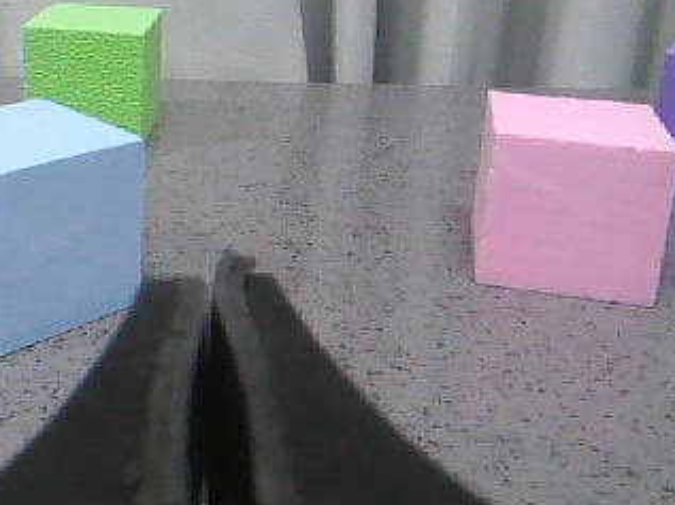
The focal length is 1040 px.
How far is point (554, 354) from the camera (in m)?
0.342
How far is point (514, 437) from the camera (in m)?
0.296
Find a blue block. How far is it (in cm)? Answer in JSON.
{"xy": [22, 197], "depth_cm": 31.8}
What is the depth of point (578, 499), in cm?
27.1
